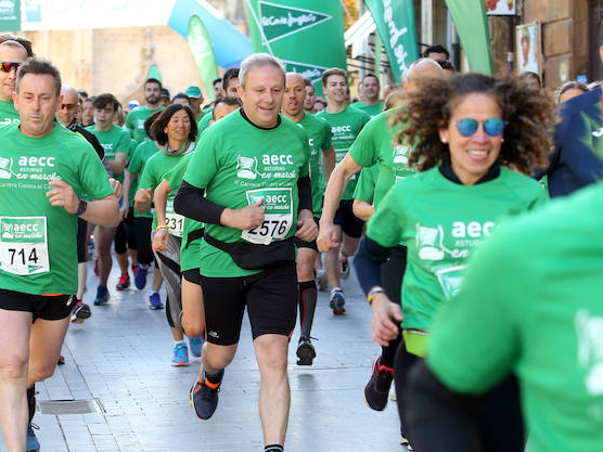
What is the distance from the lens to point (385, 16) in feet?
50.2

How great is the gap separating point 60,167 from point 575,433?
447 cm

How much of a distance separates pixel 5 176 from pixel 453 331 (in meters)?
4.27

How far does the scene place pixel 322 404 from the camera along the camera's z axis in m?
8.35

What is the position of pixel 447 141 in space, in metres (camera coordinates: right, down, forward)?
(0.51, -0.29, 4.67)

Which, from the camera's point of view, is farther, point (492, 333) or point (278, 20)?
point (278, 20)

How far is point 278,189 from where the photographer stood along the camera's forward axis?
21.8ft

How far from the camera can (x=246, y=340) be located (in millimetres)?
11472

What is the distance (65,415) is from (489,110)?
4.31 m

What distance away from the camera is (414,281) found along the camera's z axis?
4610 millimetres

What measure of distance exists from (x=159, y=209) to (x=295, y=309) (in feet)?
10.6

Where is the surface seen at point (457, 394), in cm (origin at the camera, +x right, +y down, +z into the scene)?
(26, 28, 227)

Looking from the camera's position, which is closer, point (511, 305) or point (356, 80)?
point (511, 305)

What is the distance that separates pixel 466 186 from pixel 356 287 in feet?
33.8

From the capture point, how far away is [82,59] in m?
65.0

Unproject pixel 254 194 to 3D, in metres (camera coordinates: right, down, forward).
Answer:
(-0.23, -0.15, 6.60)

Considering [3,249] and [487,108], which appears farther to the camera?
[3,249]

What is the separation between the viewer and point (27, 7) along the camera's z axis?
2903 cm

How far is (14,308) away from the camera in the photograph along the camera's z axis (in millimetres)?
6117

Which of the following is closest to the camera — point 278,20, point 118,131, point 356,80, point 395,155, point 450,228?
point 450,228

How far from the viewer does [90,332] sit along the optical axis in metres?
11.7

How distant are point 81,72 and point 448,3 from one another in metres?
52.9

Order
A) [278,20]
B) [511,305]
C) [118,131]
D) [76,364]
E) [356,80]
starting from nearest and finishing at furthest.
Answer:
[511,305] < [76,364] < [118,131] < [278,20] < [356,80]
